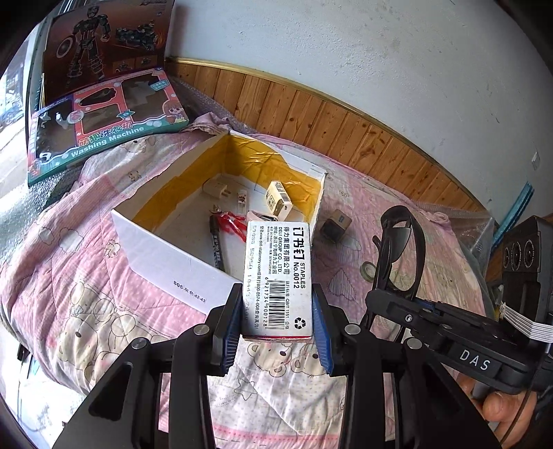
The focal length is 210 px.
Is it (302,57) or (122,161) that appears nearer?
(122,161)

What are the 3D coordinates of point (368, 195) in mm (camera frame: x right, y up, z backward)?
(322, 135, -682)

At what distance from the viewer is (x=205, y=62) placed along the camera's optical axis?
52.8cm

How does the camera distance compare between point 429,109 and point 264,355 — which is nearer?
point 264,355

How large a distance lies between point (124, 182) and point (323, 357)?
48.1 centimetres

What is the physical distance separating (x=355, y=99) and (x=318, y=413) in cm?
81.5

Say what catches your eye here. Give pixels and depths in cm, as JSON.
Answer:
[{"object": "pen", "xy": [217, 247], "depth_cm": 33.4}, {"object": "small carton", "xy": [278, 199], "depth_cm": 41.2}, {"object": "red wrapper", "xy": [232, 221], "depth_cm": 38.2}, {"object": "open white cardboard box", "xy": [166, 263], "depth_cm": 20.9}, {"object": "white plug", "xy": [216, 189], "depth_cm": 41.9}]

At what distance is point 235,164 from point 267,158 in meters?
0.080

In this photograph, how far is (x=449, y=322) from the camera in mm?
85

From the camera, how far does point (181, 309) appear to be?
0.855 ft

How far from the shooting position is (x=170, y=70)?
1.776ft

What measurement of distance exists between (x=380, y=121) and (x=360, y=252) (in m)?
0.494

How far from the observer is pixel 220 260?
0.322m

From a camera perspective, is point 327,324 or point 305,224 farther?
point 305,224

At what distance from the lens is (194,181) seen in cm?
37.4

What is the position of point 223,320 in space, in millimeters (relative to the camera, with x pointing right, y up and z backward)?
(-23, -38, -86)

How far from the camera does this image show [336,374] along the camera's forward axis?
0.065m

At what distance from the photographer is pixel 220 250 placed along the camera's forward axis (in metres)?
0.335
